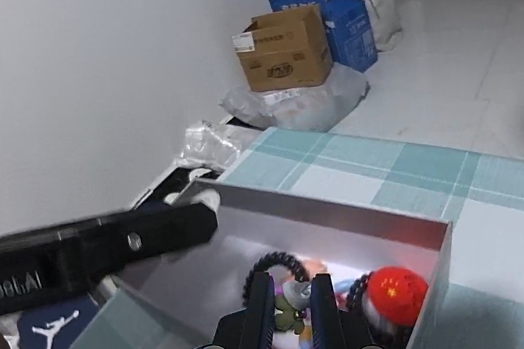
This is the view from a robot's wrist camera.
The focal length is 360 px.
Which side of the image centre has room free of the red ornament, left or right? Left
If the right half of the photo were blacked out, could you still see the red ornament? No
